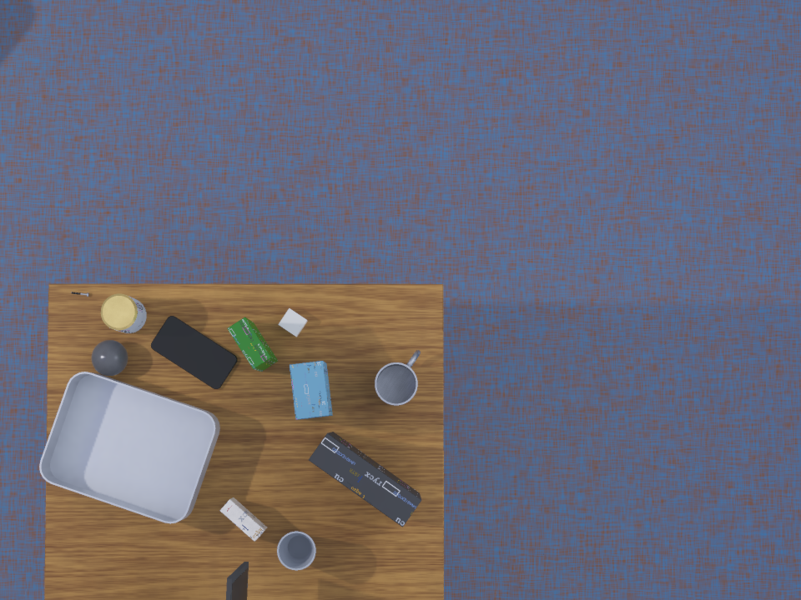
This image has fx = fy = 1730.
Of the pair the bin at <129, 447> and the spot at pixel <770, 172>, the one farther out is the spot at pixel <770, 172>.
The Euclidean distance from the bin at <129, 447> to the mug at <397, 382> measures 0.51 m.
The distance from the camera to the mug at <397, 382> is 3.21 m.
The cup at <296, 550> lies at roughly 3.19 m from the camera.
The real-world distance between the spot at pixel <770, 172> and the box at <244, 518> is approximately 1.55 m.
